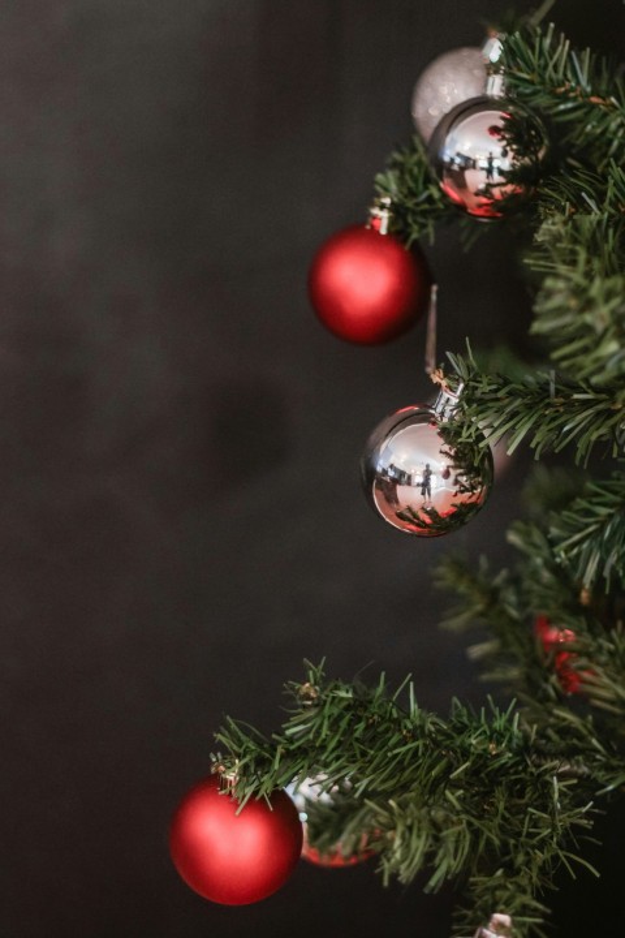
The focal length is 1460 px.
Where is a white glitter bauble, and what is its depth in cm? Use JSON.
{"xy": [447, 86], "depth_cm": 73.4}
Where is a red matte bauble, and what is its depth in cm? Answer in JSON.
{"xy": [235, 844], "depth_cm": 63.0}
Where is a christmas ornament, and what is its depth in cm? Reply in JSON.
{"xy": [425, 472], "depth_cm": 63.3}
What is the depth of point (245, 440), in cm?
89.3
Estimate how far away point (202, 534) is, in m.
0.90
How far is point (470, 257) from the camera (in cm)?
89.6
